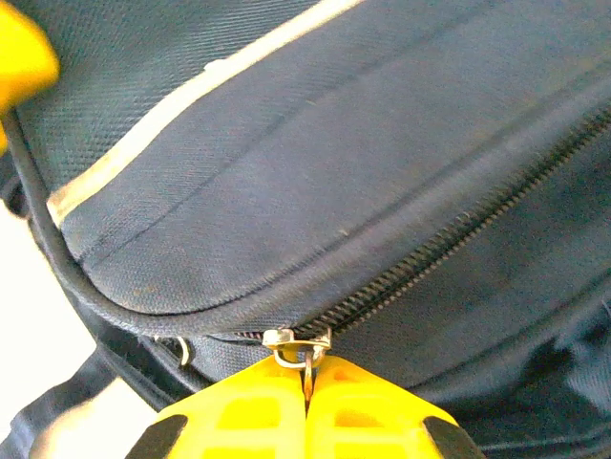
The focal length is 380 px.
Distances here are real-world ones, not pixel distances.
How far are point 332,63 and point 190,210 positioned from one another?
5.9 centimetres

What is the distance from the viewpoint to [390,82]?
10.3cm

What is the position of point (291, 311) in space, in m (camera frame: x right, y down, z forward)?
(-0.003, 0.018, 0.086)

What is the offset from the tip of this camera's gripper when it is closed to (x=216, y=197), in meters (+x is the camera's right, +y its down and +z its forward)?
(-0.024, -0.045, 0.006)

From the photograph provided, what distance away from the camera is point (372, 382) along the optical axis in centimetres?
7.6

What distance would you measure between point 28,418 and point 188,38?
220 millimetres

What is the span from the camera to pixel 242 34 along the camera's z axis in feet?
0.397

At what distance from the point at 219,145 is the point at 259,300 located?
0.046 meters

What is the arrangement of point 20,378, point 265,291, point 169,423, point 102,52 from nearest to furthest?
1. point 169,423
2. point 265,291
3. point 102,52
4. point 20,378

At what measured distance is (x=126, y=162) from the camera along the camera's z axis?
0.110 m

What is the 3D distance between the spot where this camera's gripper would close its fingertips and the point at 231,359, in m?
0.024

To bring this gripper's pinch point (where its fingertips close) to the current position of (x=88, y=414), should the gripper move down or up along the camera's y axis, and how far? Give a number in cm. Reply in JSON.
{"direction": "down", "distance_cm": 6.3}

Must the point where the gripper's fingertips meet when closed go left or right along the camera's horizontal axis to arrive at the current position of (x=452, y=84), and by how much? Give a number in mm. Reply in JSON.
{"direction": "right", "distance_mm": 40}

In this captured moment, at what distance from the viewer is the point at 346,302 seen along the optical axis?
0.089m

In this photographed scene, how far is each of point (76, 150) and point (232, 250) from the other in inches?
2.51

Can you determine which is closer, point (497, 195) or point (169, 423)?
point (169, 423)

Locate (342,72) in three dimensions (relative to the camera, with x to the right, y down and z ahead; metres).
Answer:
(0.011, -0.046, 0.107)

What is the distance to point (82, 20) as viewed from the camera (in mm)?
137

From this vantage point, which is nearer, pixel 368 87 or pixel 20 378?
pixel 368 87

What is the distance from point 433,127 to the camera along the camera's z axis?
0.097 m

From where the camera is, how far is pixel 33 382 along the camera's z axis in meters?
0.214

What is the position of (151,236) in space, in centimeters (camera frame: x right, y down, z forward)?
(-4.1, 0.1, 10.0)

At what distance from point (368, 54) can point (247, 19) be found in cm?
4.4

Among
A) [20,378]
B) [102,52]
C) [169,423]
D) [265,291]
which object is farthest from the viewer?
[20,378]

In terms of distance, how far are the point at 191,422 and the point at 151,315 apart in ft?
0.125

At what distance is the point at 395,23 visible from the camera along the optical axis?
0.110 meters

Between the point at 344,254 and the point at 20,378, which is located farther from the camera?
the point at 20,378
